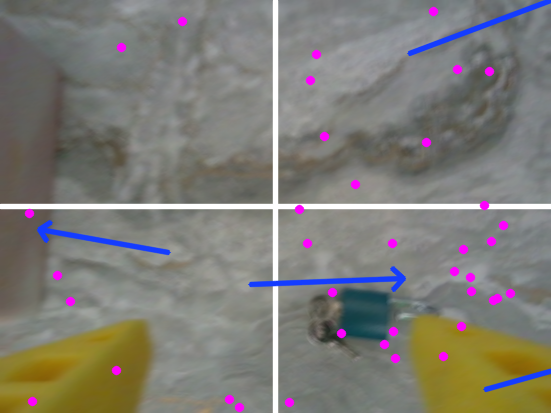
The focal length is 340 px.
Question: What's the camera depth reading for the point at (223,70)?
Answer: Estimated at 0.224 m.

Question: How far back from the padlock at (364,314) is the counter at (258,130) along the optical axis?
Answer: Around 0.041 m, I think.

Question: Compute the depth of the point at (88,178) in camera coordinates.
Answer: Estimated at 0.215 m.

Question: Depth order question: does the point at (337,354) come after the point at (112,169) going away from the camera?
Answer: No.

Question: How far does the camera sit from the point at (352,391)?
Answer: It's about 0.174 m away.

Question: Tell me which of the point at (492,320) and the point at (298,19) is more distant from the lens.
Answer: The point at (298,19) is the more distant one.

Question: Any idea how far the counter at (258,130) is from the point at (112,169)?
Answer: I'd say 0.097 m.

